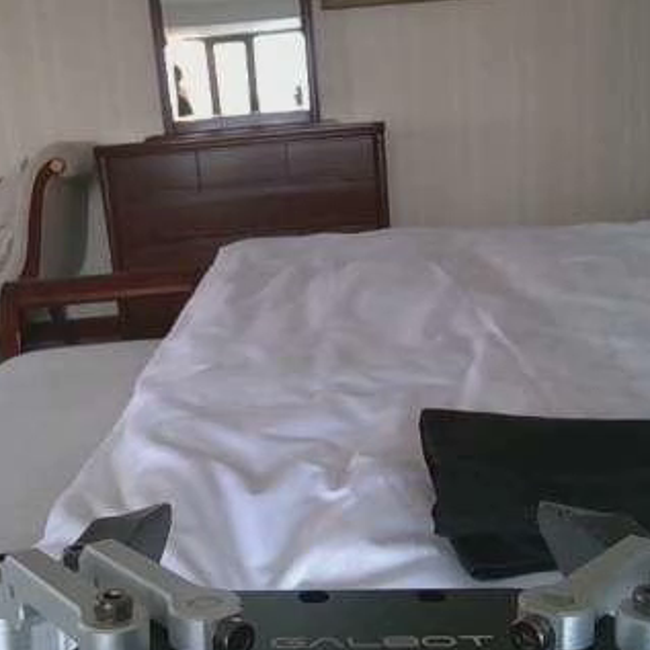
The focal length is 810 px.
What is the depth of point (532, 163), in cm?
379.0
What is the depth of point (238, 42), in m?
3.565
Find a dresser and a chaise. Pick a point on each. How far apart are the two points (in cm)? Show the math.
Dresser: at (183, 195), depth ≈ 327.9 cm
Chaise: at (11, 236), depth ≈ 307.1 cm
Offset across the image ≈ 65.1 cm
Depth offset = 327.9 - 307.1 = 20.8 cm
Distance = sqrt(offset across the image^2 + depth offset^2) = sqrt(65.1^2 + 20.8^2) = 68.3 cm
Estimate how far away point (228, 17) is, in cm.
353.7
